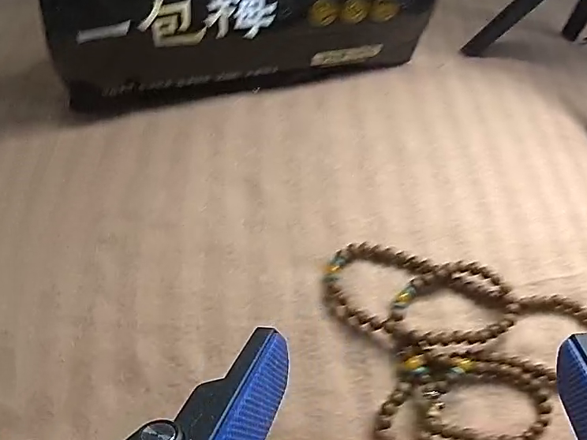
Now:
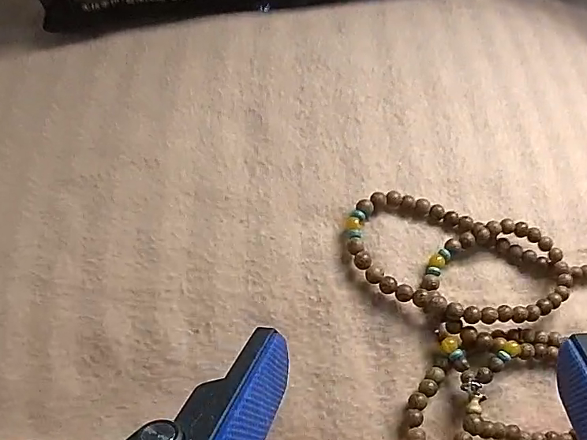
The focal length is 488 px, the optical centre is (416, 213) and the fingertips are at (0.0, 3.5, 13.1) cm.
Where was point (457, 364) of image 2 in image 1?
[420, 379]
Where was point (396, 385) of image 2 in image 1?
[371, 396]
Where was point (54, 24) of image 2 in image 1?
[80, 105]
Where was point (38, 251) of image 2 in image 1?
[77, 296]
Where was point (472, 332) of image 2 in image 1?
[432, 353]
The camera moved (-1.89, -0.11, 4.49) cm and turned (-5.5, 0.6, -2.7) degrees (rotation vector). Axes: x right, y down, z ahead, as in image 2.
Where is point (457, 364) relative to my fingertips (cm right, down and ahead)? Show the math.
Same point in image 1: (420, 379)
Lens distortion: small
With the camera's turn undone = (420, 379) rotated by (5.5, -0.6, 2.7) degrees = (408, 328)
Disparity in x = 408 − 457 = -49 px
Pixels from centre = 408 − 416 = -8 px
Depth = (focal length × move right − pixels from centre × move ahead) / disparity = (488 × (-1.89) − (-8) × 4.49) / (-49) = (-922.32 − (-35.92)) / (-49) = -886.4 / (-49) = 18.1 cm
Right of the camera ≈ 1.6 cm
Down from the camera ≈ 5.8 cm
From the fingertips = (right, down, depth) − fingertips = (1.6, 5.8, 18.1) − (0.0, 3.5, 13.1) = (1.6, 2.3, 5.0) cm
Between the fingers? no
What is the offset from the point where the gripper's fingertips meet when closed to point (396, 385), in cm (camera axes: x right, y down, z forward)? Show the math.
Same point in image 1: (371, 396)
Lens distortion: too large to triangulate
Depth ≈ 16.8 cm
Right of the camera ≈ -0.7 cm
Down from the camera ≈ 6.2 cm
From the fingertips = (right, down, depth) − fingertips = (-0.7, 6.2, 16.8) − (0.0, 3.5, 13.1) = (-0.7, 2.7, 3.7) cm
Between the fingers? no
